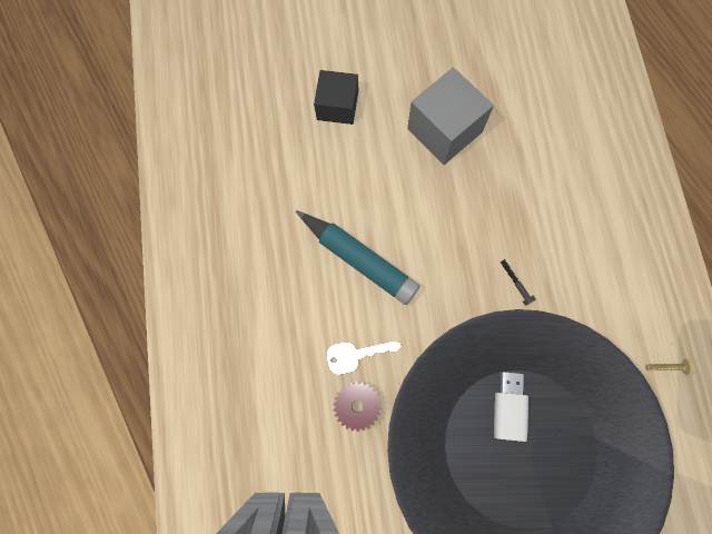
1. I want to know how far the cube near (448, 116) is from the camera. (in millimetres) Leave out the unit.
330
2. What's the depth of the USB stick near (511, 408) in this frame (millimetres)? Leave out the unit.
310
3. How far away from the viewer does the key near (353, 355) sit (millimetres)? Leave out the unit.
330
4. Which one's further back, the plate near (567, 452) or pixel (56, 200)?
pixel (56, 200)
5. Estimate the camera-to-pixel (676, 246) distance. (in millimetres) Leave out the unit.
344
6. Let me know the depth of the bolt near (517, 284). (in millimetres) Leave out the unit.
335
